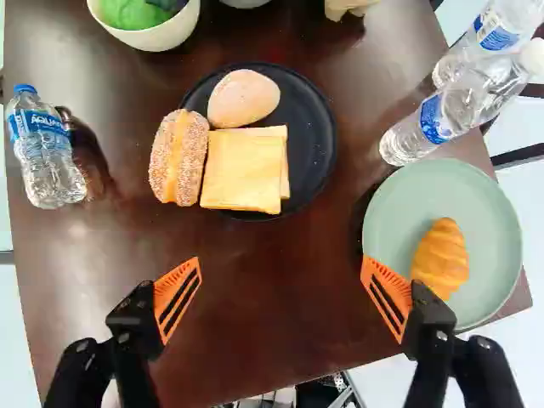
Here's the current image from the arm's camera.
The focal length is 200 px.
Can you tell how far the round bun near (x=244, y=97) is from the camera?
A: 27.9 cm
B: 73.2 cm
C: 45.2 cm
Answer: A
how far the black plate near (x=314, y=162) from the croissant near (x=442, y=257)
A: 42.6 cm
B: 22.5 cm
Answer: B
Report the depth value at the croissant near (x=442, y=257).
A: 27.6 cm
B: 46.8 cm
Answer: A
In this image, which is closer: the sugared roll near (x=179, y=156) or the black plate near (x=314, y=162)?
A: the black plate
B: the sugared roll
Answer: B
